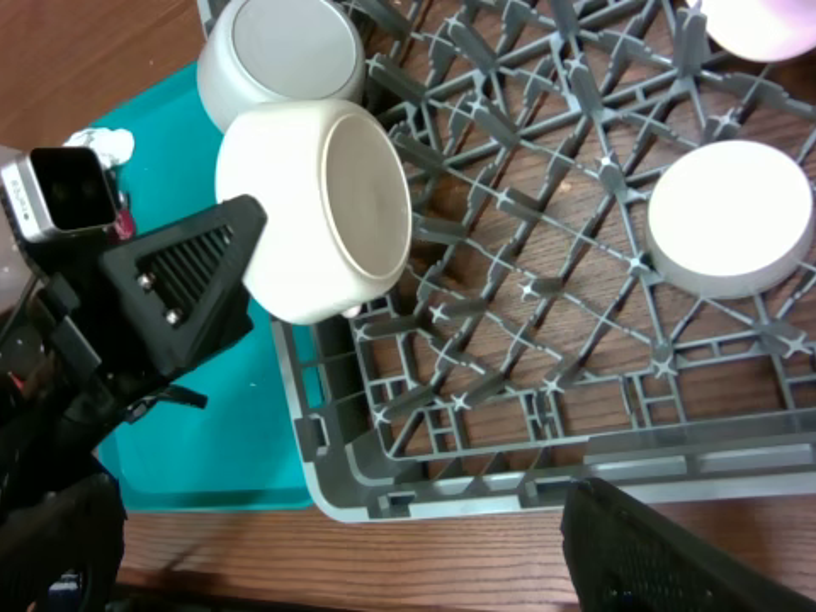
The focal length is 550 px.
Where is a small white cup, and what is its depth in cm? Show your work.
Position in the image: (306, 153)
Opposite edges: (284, 103), (350, 309)
Size in pixels = sqrt((350 - 284)^2 + (309 - 103)^2) = 216 px
Real size: about 10.0 cm
Depth = focal length * real size / size in pixels = 550 * 10.0 / 216 = 25.5 cm
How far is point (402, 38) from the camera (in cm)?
40.1
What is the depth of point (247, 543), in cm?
51.6
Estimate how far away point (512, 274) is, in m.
0.381
